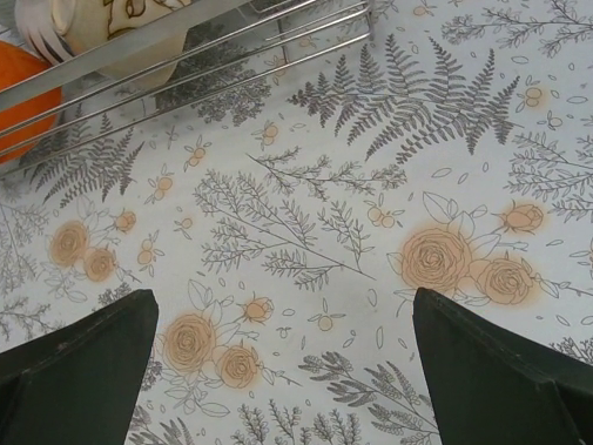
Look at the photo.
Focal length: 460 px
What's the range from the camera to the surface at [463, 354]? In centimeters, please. From the viewpoint of this photo, the surface at [463, 354] is 10.6 cm away.
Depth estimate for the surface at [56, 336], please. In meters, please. The distance between the lens and the surface at [56, 336] is 0.099 m.
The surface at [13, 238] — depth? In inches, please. In this image, the depth of the surface at [13, 238] is roughly 15.8 in.
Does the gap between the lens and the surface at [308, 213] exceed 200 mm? yes
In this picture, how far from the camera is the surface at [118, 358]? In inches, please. The depth of the surface at [118, 358] is 4.5 in.
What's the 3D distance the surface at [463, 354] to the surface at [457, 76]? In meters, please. Measured in 3D, the distance from the surface at [463, 354] to the surface at [457, 76] is 0.254 m.
